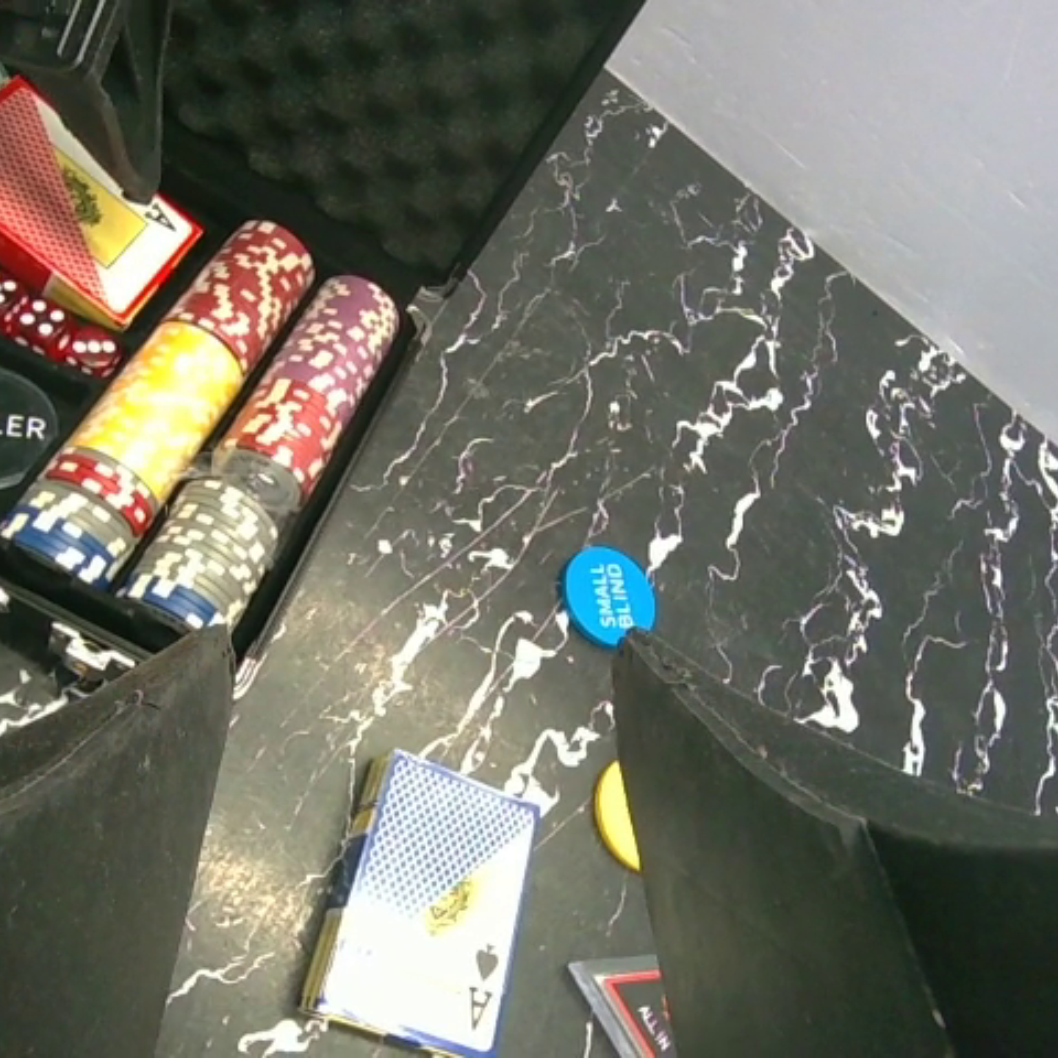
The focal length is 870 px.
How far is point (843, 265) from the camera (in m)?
0.647
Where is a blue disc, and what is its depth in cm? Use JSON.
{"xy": [609, 596], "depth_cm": 41.1}
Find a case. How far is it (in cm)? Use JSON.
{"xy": [378, 126], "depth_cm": 34.9}
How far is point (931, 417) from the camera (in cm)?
60.8
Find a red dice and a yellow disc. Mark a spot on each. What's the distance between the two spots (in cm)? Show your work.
Red dice: at (36, 325), depth ≈ 32.3 cm
Yellow disc: at (609, 805), depth ≈ 36.5 cm
Gap in the image plane ≈ 29.6 cm
Depth gap = 36.5 − 32.3 = 4.2 cm
Total distance = √(gap in the image plane² + depth gap²) = √(29.6² + 4.2²) = 29.9 cm
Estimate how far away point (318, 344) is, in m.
0.349
